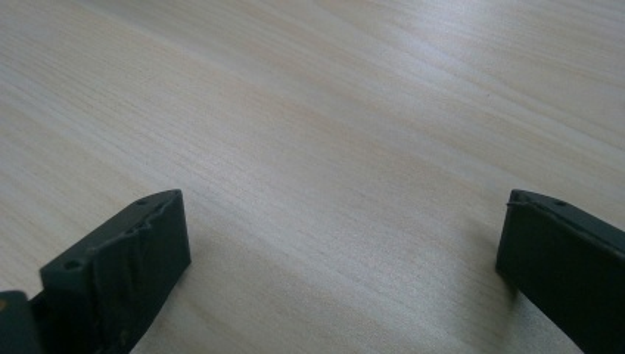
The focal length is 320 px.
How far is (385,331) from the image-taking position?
0.097 metres

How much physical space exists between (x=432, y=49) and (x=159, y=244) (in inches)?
5.30

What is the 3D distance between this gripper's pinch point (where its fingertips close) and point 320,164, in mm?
15

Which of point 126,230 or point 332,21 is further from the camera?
point 332,21

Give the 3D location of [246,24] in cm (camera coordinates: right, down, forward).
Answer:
(-3.1, -7.2, 15.1)

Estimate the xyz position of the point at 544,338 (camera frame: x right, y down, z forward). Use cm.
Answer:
(7.0, 4.9, 9.6)

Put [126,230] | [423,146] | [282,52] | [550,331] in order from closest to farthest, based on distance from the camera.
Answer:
[126,230] < [550,331] < [423,146] < [282,52]

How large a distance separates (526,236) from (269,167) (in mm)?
83

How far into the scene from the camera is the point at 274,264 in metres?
0.106

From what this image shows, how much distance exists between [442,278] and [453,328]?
1.5 centimetres

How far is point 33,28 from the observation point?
15.2 cm

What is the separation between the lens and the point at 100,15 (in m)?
0.155

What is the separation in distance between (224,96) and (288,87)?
0.088ft

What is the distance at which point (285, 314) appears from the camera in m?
0.099

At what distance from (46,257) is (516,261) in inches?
5.65

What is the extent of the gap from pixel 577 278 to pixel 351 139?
80 millimetres

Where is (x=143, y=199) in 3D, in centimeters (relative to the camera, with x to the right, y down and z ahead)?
(-4.2, 0.6, 8.0)

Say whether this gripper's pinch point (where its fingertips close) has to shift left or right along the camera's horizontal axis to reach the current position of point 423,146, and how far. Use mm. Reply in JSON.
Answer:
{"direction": "right", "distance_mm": 34}

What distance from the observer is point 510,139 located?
124mm

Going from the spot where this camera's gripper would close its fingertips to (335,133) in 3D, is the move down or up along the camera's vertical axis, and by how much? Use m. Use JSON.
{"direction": "up", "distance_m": 0.023}

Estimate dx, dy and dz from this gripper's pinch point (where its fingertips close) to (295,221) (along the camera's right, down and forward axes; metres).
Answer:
(-0.015, 0.009, -0.001)

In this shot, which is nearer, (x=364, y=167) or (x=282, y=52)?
(x=364, y=167)

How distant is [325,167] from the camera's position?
120mm

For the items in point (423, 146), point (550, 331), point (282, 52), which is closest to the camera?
point (550, 331)

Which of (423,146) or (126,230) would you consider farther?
(423,146)

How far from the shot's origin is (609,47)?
0.466 feet

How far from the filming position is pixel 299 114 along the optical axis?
0.426 ft
